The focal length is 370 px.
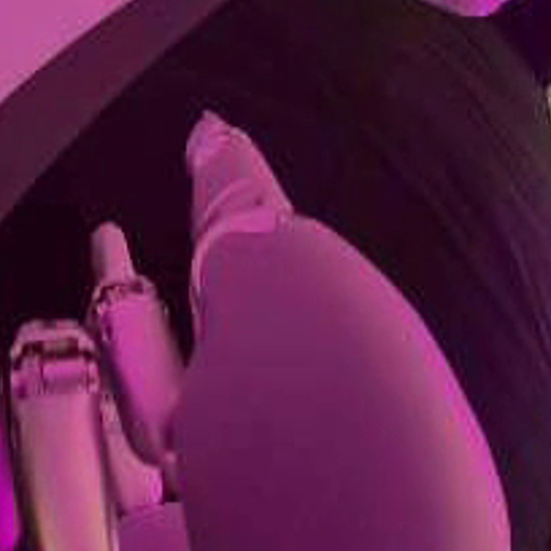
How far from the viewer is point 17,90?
19.6 centimetres

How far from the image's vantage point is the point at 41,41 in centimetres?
18.7

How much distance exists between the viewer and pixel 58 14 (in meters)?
0.187

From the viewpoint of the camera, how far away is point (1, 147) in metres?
0.211

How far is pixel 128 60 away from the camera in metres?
0.328

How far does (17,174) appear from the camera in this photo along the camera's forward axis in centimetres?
25.0

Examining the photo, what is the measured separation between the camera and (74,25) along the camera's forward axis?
21.0 centimetres
